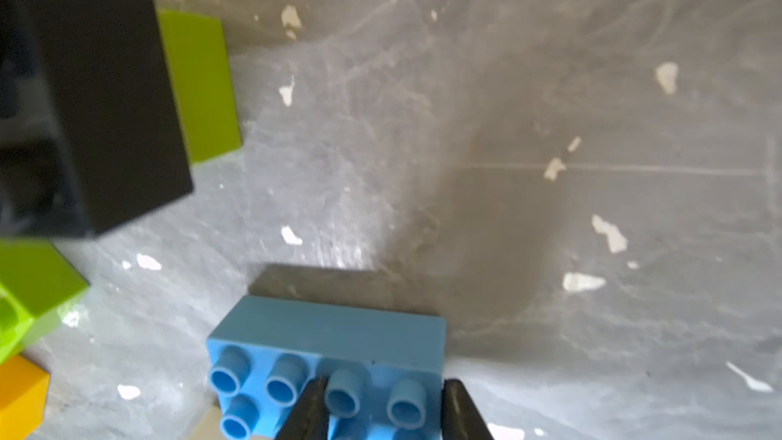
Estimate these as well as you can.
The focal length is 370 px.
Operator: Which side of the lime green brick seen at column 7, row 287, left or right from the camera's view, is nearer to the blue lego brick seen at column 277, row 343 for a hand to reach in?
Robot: right
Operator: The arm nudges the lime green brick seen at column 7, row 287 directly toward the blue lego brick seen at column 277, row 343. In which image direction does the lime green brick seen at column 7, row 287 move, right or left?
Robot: right
